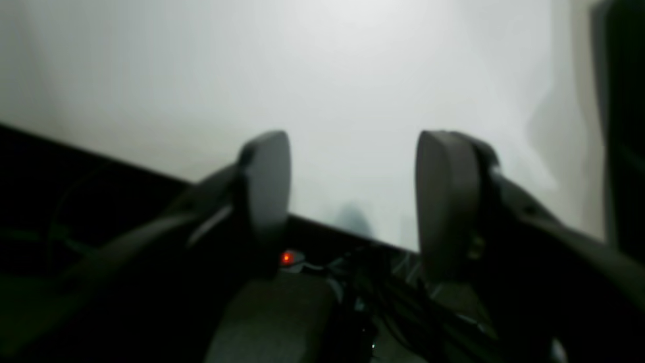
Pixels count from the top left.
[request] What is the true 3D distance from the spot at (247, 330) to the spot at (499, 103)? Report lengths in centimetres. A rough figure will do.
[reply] 88 centimetres
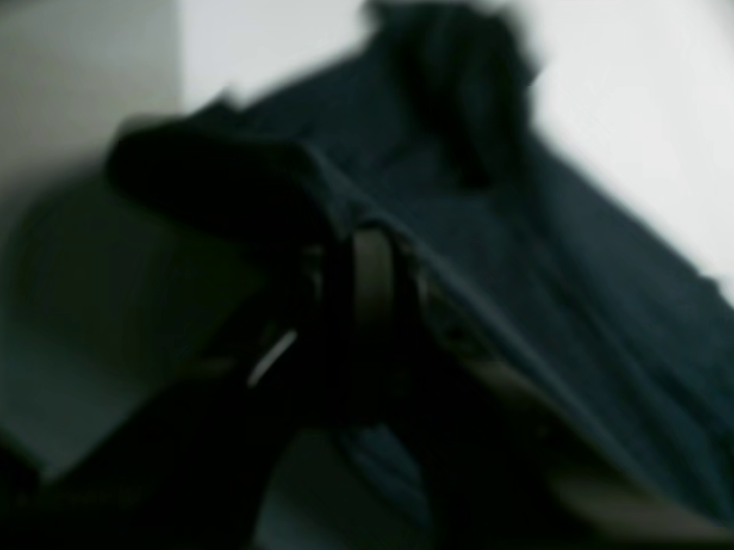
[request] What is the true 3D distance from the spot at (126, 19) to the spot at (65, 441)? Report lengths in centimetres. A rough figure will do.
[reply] 18 centimetres
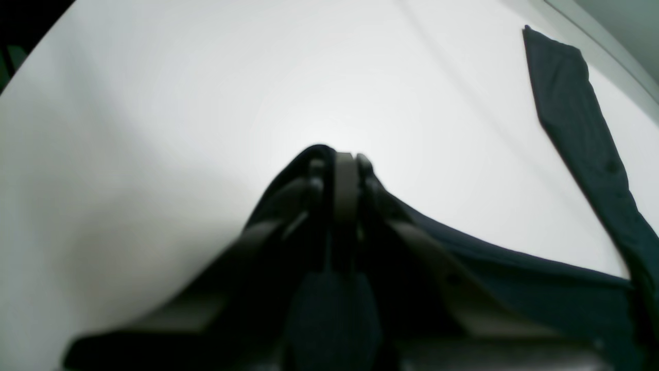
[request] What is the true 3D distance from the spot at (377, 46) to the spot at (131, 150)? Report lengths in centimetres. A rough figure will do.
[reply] 23 centimetres
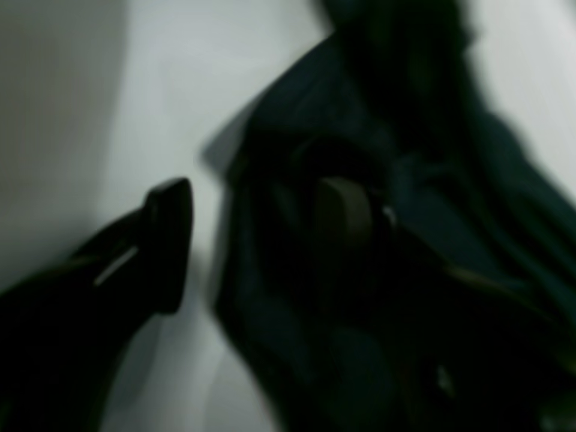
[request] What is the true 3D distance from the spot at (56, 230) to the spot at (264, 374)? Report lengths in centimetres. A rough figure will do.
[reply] 11 centimetres
